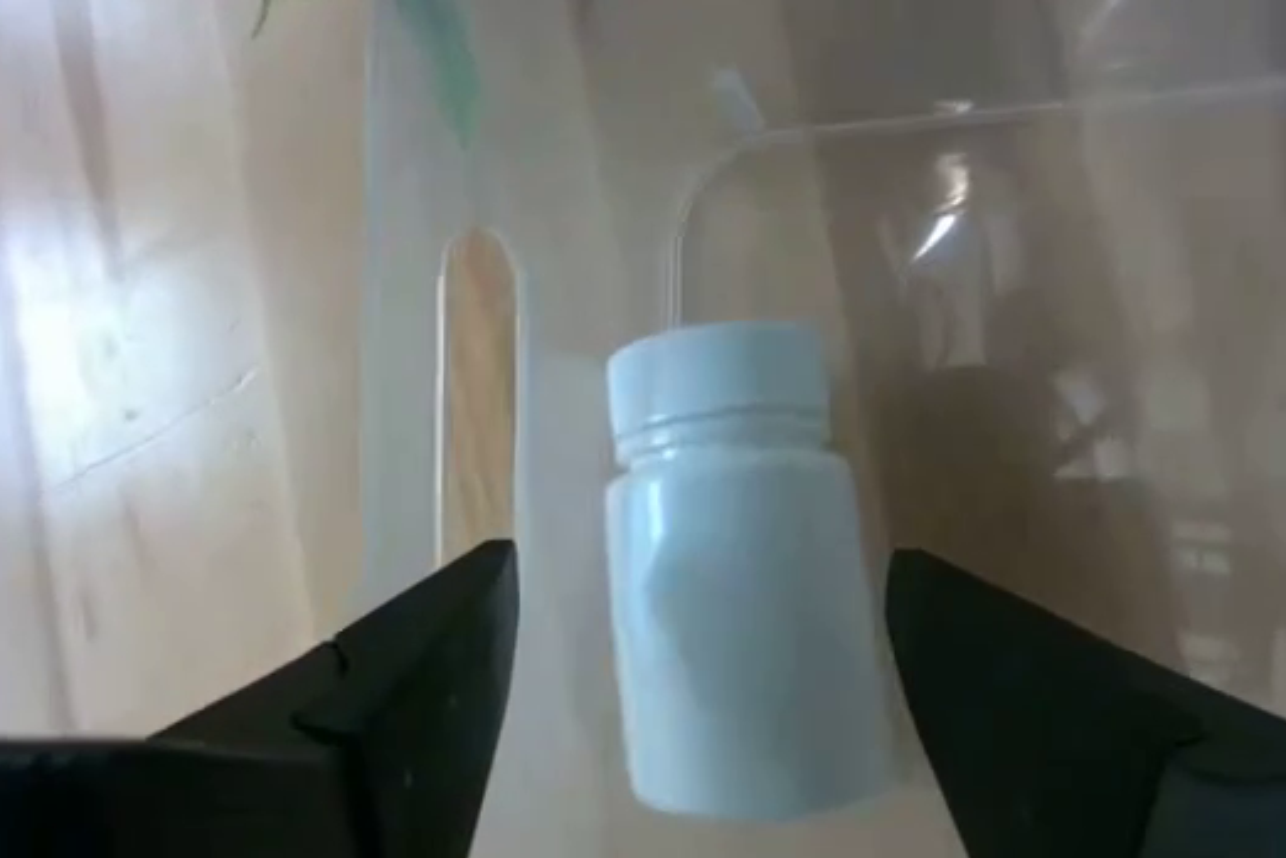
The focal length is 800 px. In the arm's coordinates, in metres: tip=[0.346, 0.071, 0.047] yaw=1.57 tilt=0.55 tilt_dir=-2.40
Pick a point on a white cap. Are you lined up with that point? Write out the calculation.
White cap: pixel (695, 371)
Spot straight below the gripper: (726, 585)
Offset right in the picture ≈ -0.005 m
Offset up in the picture ≈ 0.031 m
Picture right, in the arm's axes = (cos(yaw), sin(yaw)) = (cos(1.57), sin(1.57)) = (0.001, 1.000)
Picture up, in the arm's axes = (-sin(yaw), cos(yaw)) = (-1.000, 0.001)
Move = offset right × picture right + offset up × picture up = -0.005 × (0.001, 1.000) + 0.031 × (-1.000, 0.001) = (-0.031, -0.005) m
New position = tip + move = (0.346, 0.071) + (-0.031, -0.005) = (0.315, 0.066) m
Distance to move = √((-0.031)² + (-0.005)²) = 0.031 m
Lined up (within 0.02 m)? 0.031 ≥ 0.02, so no
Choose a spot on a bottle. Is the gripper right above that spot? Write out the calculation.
Bottle: pixel (755, 674)
Spot straight below the gripper: (726, 585)
Offset right in the picture ≈ 0.004 m
Offset up in the picture ≈ -0.013 m
Picture right, in the arm's axes = (cos(yaw), sin(yaw)) = (cos(1.57), sin(1.57)) = (0.001, 1.000)
Picture up, in the arm's axes = (-sin(yaw), cos(yaw)) = (-1.000, 0.001)
Move = offset right × picture right + offset up × picture up = 0.004 × (0.001, 1.000) + (-0.013) × (-1.000, 0.001) = (0.013, 0.004) m
New position = tip + move = (0.346, 0.071) + (0.013, 0.004) = (0.359, 0.075) m
Distance to move = √(0.013² + 0.004²) = 0.014 m
Lined up (within 0.02 m)? 0.014 < 0.02, so yes
